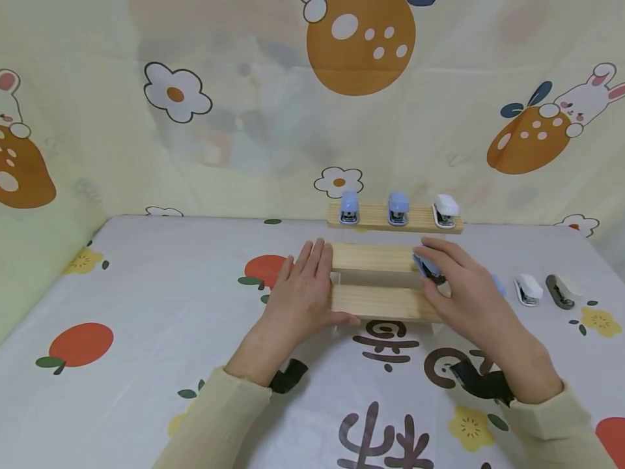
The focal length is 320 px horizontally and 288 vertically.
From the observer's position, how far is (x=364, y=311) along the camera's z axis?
44.8cm

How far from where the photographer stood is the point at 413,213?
48.2cm

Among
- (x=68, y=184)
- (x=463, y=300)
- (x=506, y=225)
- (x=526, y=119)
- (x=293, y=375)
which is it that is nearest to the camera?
(x=463, y=300)

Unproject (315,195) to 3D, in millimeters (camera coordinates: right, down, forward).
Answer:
(6, -82, 614)

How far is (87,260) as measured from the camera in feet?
2.004

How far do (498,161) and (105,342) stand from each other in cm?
71.1

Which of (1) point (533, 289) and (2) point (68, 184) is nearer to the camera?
(1) point (533, 289)

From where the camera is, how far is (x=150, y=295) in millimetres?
548

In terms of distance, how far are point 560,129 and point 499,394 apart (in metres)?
0.456

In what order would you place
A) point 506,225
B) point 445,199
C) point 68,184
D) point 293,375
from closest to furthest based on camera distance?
point 293,375 < point 445,199 < point 68,184 < point 506,225

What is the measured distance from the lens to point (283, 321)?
0.364 metres

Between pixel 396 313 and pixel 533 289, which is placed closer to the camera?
pixel 396 313

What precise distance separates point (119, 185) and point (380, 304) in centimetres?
53.4

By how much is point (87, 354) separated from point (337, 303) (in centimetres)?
36.4

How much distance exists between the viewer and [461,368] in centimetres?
35.2

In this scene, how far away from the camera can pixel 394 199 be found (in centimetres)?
44.4

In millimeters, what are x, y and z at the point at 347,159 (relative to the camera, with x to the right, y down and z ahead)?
(60, -141, 538)

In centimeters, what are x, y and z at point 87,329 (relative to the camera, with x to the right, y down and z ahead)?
(-33.7, 15.9, 51.0)

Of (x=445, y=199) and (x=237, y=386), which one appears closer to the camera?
(x=237, y=386)

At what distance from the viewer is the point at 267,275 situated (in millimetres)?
575

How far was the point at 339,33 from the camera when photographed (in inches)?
14.78

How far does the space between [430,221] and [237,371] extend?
33.2 cm

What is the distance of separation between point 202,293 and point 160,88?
0.343 metres
